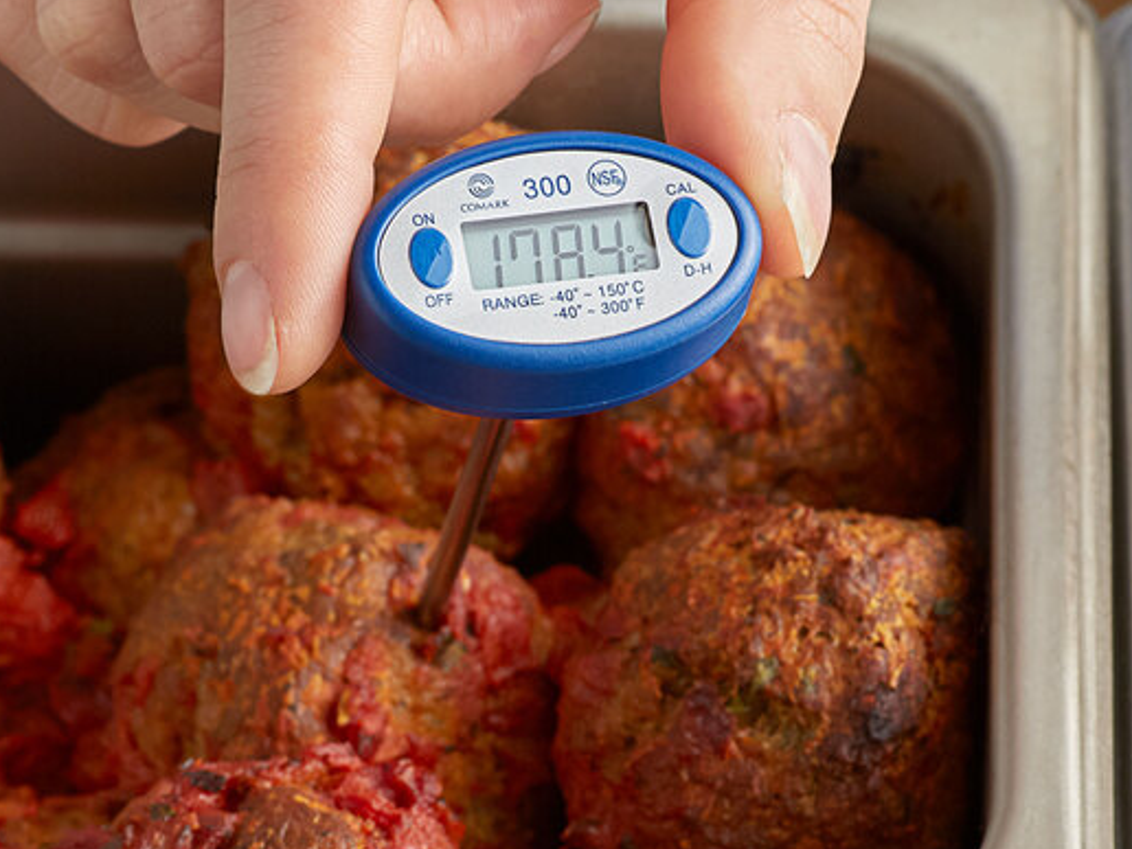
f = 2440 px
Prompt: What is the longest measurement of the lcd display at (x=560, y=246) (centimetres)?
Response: 2.0 centimetres.

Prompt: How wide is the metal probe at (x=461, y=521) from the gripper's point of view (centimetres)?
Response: 0.4 centimetres.

